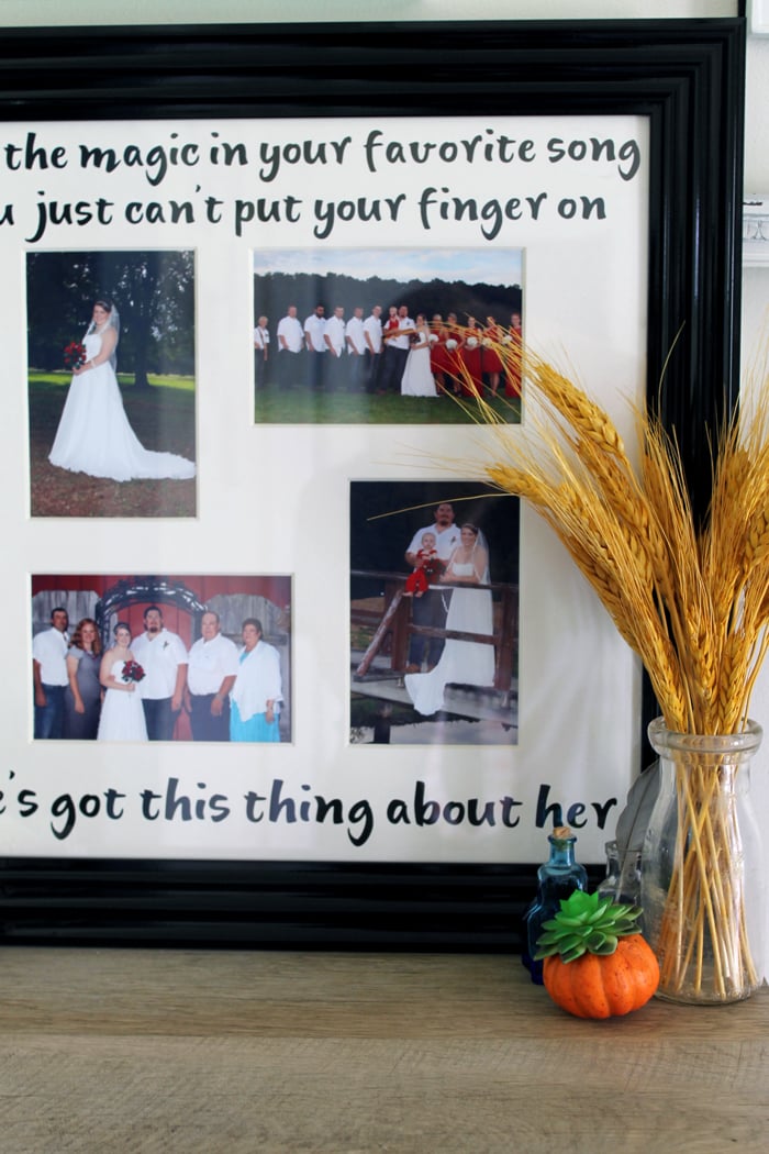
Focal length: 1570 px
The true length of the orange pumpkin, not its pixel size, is 57 mm.
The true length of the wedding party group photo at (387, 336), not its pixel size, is 148 mm.
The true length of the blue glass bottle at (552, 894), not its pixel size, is 82 mm.
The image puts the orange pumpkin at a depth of 787 mm.
